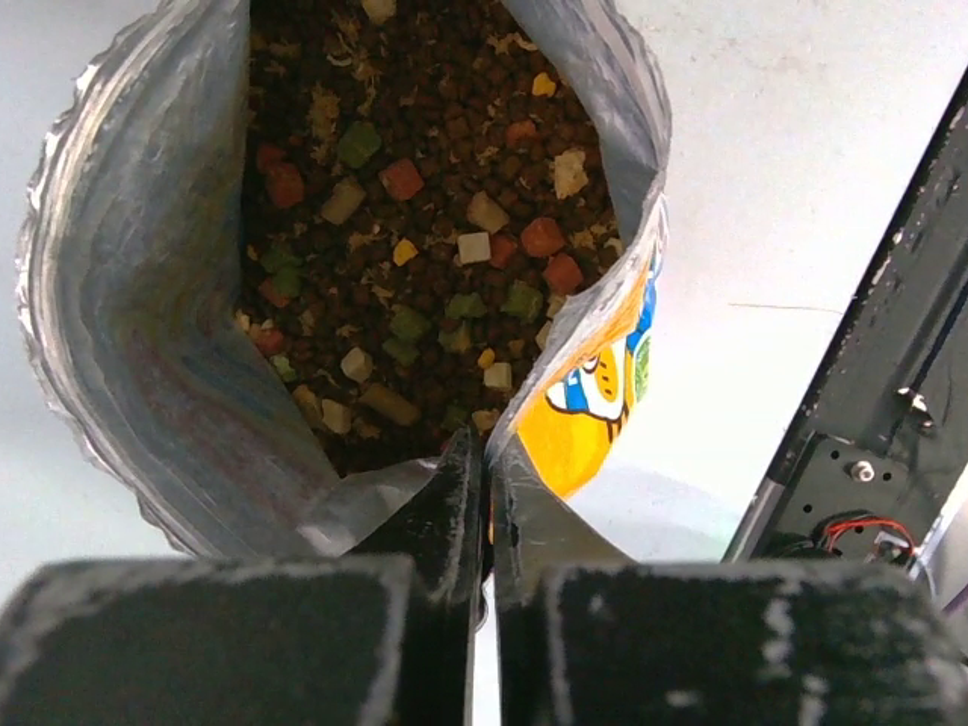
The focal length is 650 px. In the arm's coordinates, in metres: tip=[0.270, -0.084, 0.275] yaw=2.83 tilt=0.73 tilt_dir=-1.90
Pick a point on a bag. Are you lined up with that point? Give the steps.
Bag: at (167, 394)
Where the gripper would land if lowered straight down: (489, 361)
Offset right in the image ≈ -0.082 m
Offset up in the image ≈ 0.008 m (as if seen from straight overhead; perspective puts the point's pixel below the landing spot)
Image right, in the arm's axes = (cos(yaw), sin(yaw)) = (cos(2.83), sin(2.83)) = (-0.952, 0.307)
Image up, in the arm's axes = (-sin(yaw), cos(yaw)) = (-0.307, -0.952)
Move = offset right · image right + offset up · image up = -0.082 · (-0.952, 0.307) + 0.008 · (-0.307, -0.952) = (0.076, -0.033) m
Goal = tip + move = (0.270, -0.084) + (0.076, -0.033) = (0.346, -0.117) m
Length of the move = √(0.076² + (-0.033)²) = 0.083 m
Lined up (within 0.02 m)? 0.083 ≥ 0.02, so no
